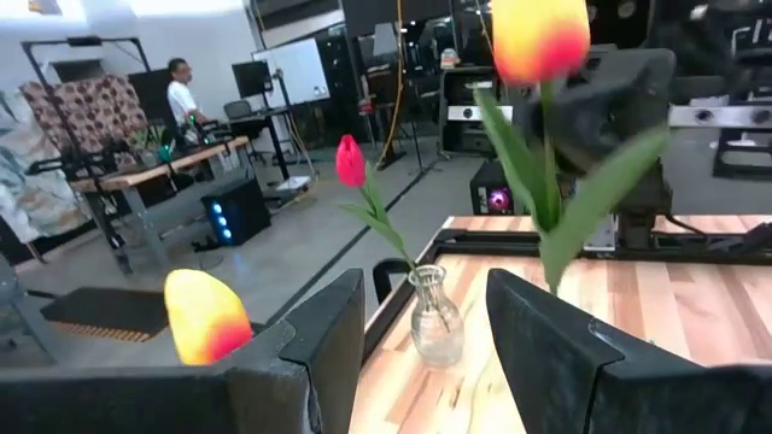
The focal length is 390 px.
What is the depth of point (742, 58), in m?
0.18
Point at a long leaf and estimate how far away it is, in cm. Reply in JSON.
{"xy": [381, 228], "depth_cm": 43.8}
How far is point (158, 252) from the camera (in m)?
3.12
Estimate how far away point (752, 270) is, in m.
0.59
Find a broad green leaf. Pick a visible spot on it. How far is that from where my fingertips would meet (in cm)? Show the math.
Where the fingertips would meet: pixel (426, 289), depth: about 11.0 cm
Broad green leaf: pixel (609, 182), depth: about 16.4 cm
Forward = object depth - fingertip depth = 16.4 - 11.0 = 5.4 cm
Right of the fingertips: about 8.3 cm
Down from the fingertips: about -3.5 cm
Straight-line distance = sqrt(forward^2 + right^2 + down^2) = sqrt(5.4^2 + 8.3^2 + (-3.5)^2) = 10.5 cm
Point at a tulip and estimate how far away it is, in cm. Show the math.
Location: (210, 324)
Opposite edges: (170, 323), (240, 304)
Span in pixels = sqrt((240 - 170)^2 + (323 - 304)^2) = 73 px
True span: about 2.9 cm
Distance = focal length * true span / span in pixels = 390 * 2.9 / 73 = 15.5 cm
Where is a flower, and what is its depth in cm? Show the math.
Location: (539, 25)
Opposite edges: (493, 42), (589, 42)
Span in pixels = 589 - 493 = 96 px
True span: about 3.5 cm
Distance = focal length * true span / span in pixels = 390 * 3.5 / 96 = 14.2 cm
